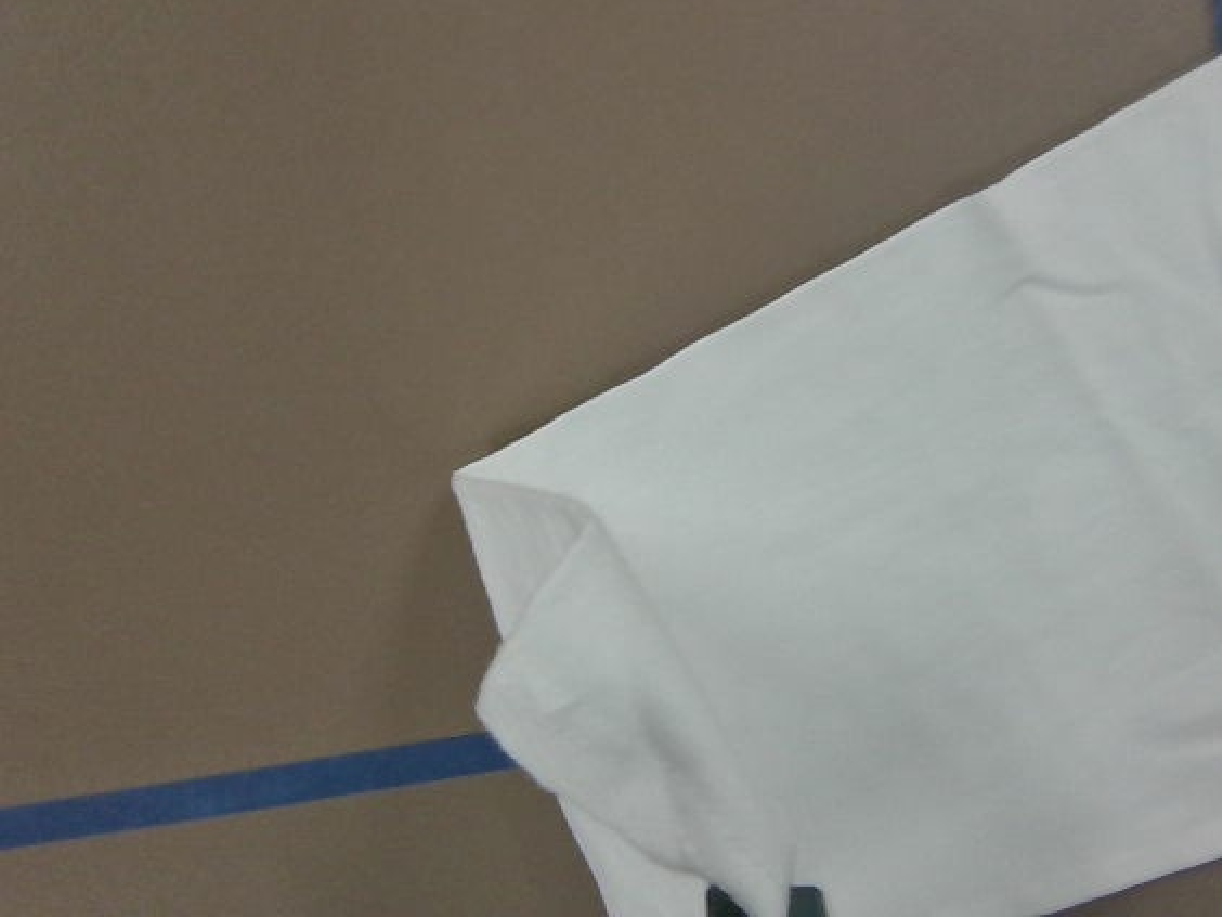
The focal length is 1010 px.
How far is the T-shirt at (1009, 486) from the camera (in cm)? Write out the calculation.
Real size ≈ 18.0 cm
Opposite edges: (879, 246), (1212, 857)
Apparent size = √((1212 − 879)² + (857 − 246)²) = 696 px
Depth = focal length × real size / apparent size = 1010 × 18.0 / 696 = 26.1 cm
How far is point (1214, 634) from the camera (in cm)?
26.3
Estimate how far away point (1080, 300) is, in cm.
26.3
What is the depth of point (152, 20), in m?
0.251
